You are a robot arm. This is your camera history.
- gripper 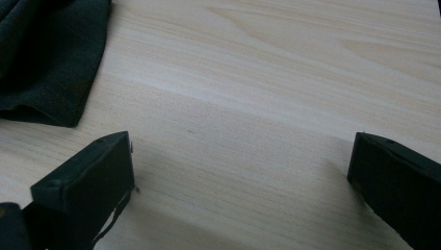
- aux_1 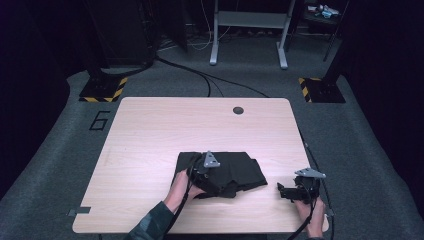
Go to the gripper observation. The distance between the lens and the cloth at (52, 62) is 13.6 centimeters.
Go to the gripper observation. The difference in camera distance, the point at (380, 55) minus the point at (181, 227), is 4.4 centimeters.
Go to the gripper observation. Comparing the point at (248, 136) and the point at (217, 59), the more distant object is the point at (217, 59).
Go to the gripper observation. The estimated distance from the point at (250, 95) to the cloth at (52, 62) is 12.1 centimeters.
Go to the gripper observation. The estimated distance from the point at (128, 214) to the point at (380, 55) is 17.5 centimeters.
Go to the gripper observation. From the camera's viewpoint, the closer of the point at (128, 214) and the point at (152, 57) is the point at (128, 214).
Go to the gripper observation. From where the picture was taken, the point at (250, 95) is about 13.3 centimeters away.
